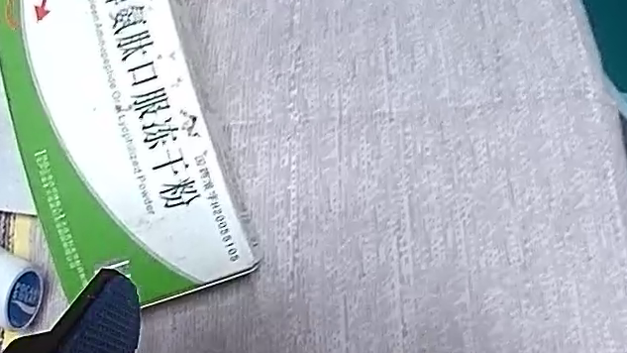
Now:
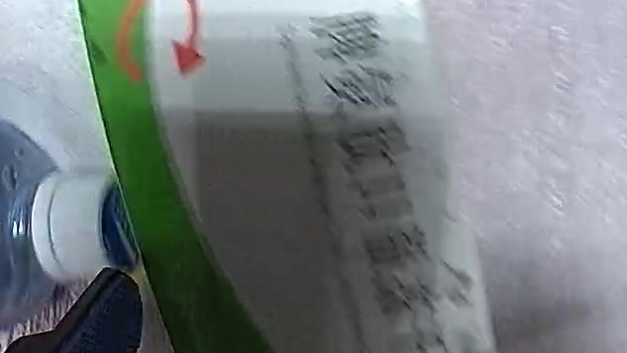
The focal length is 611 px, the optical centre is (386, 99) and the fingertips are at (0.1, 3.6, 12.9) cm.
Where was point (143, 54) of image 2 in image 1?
[19, 13]
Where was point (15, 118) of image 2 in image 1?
out of view
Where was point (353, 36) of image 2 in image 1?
out of view
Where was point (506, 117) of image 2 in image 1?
[258, 72]
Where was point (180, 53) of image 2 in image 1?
[37, 10]
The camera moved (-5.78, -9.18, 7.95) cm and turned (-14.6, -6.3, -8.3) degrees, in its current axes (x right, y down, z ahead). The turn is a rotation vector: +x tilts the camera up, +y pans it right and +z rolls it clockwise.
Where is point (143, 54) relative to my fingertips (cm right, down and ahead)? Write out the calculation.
In image 1: (19, 13)
Lens distortion: too large to triangulate
Estimated depth ≈ 11.7 cm
Right of the camera ≈ -4.9 cm
Down from the camera ≈ -0.9 cm
Offset = (right, down, depth) - fingertips = (-4.9, -0.9, 11.7) - (0.1, 3.6, 12.9) = (-5.0, -4.5, -1.2) cm
Is that point where the fingertips would close? no
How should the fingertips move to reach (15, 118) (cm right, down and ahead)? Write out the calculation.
In image 1: out of view, so can't triangulate
Estimated depth ≈ 16.2 cm
Right of the camera ≈ -11.3 cm
Down from the camera ≈ 0.6 cm
Offset = (right, down, depth) - fingertips = (-11.3, 0.6, 16.2) - (0.1, 3.6, 12.9) = (-11.4, -3.0, 3.3) cm
Is that point where the fingertips would close? no
